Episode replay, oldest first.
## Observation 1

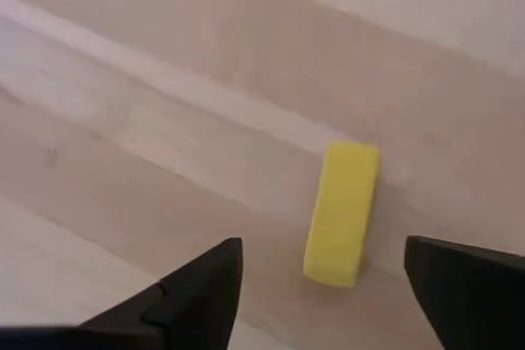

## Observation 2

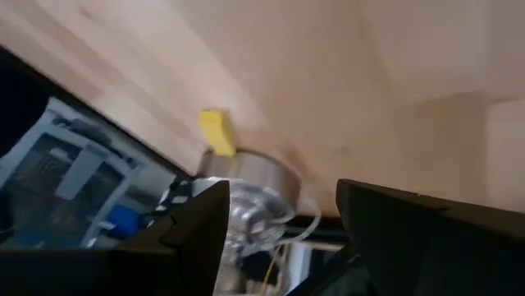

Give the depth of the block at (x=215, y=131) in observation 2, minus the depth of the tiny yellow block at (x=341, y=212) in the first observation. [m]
0.099 m.
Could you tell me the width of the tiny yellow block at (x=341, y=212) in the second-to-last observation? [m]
About 0.022 m.
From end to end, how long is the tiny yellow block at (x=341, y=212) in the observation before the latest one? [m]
About 0.058 m.
